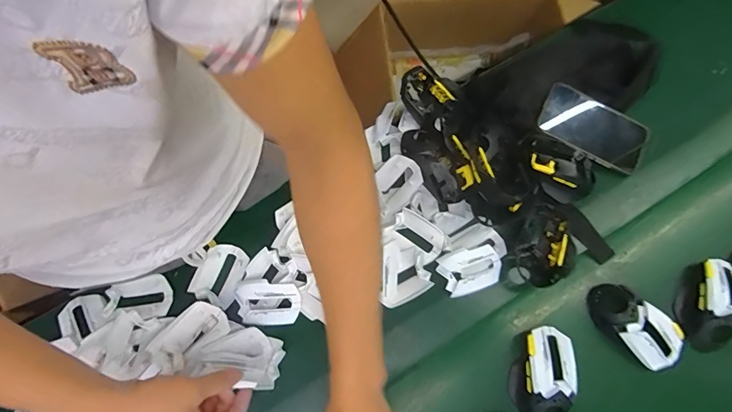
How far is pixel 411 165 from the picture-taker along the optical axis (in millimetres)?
553

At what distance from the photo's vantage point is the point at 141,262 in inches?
17.17

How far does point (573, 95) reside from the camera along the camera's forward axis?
0.578 metres

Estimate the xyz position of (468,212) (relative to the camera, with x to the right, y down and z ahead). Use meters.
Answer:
(0.139, 0.008, 0.565)

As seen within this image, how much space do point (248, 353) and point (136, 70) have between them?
0.380 m

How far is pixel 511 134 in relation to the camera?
57.7cm

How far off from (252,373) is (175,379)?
91mm

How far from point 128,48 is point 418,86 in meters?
0.444

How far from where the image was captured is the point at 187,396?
0.393 metres

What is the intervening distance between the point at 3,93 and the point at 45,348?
0.830ft

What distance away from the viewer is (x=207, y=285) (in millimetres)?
536

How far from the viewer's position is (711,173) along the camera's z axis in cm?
60.4

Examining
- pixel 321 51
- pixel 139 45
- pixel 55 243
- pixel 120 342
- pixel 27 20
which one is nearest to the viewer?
pixel 27 20

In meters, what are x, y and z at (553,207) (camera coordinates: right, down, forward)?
(0.253, 0.001, 0.563)

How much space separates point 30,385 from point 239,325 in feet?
0.708

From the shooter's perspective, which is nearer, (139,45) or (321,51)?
(139,45)

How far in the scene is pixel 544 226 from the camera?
562 millimetres

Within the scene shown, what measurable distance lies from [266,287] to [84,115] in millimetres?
314

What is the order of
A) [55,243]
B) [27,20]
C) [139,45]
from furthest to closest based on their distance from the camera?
[55,243] → [139,45] → [27,20]

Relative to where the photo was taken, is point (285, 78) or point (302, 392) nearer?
point (285, 78)

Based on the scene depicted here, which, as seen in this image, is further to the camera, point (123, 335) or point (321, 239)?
point (123, 335)

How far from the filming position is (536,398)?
0.497m

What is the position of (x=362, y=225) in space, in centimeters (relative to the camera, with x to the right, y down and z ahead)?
(-0.3, 1.6, 35.1)
